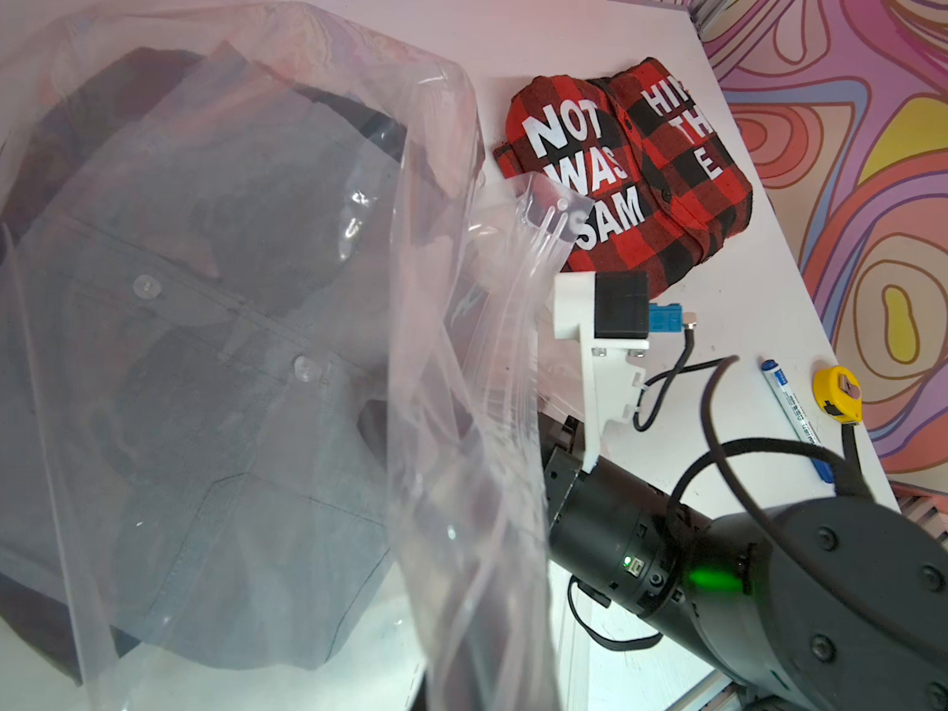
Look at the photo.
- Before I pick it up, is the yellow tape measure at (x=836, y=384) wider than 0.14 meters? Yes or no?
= no
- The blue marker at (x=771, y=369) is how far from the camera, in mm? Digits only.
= 466
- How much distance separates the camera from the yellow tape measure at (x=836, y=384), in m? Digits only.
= 0.487
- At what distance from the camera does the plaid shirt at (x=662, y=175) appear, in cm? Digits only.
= 47.0
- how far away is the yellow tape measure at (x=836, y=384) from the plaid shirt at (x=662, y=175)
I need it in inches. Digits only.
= 12.4
